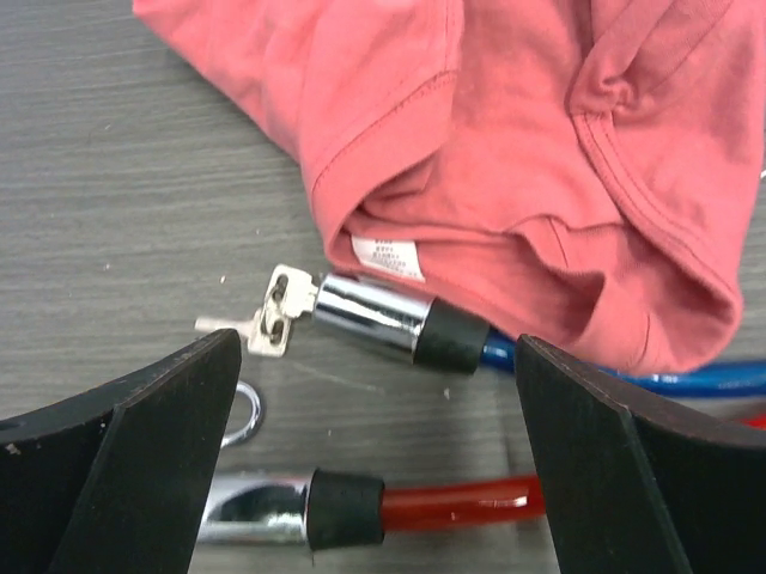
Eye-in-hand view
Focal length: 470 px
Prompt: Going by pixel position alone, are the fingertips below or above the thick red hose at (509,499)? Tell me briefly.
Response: In the photo, the fingertips are above the thick red hose at (509,499).

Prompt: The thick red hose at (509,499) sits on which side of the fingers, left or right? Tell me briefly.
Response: From the hand's current position, the thick red hose at (509,499) is to the right.

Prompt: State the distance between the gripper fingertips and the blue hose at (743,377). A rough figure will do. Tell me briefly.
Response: The blue hose at (743,377) lies roughly 0.12 m from the fingertips.

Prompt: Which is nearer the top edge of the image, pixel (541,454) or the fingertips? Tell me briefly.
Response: The fingertips are closer to the top edge than pixel (541,454).

